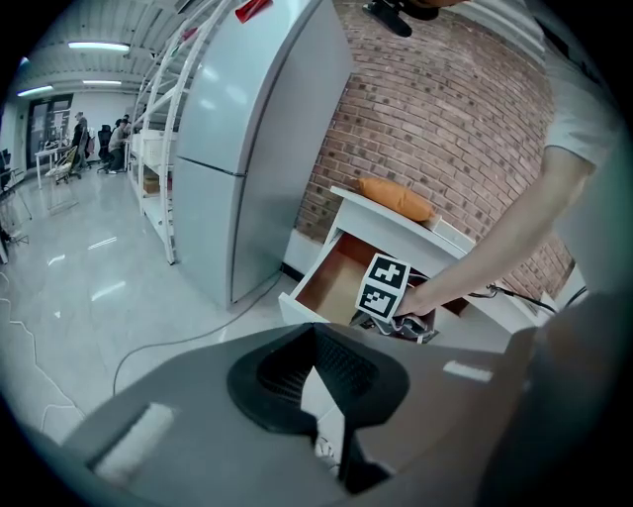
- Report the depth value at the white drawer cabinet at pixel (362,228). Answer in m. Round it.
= 0.35
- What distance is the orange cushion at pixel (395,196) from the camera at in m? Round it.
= 0.61
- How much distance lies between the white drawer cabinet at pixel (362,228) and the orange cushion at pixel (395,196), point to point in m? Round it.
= 0.42
